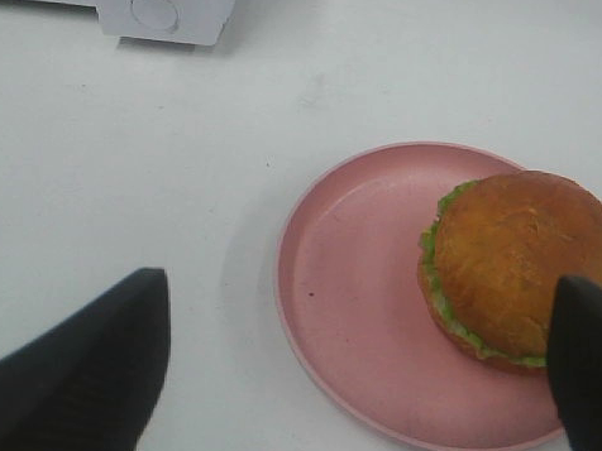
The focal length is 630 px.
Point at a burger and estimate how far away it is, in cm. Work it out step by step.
Position in the image: (524, 257)
Endpoints: (439, 324), (600, 201)
Size in pixels = √((600 - 439)² + (324 - 201)²) = 203 px
Actual size ≈ 10.7 cm
Distance = focal length × actual size / size in pixels = 630 × 10.7 / 203 = 33.2 cm
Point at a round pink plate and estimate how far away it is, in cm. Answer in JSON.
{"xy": [354, 291], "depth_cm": 38.8}
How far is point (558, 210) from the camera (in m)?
0.320
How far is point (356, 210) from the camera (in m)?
0.427
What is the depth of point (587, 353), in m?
0.099
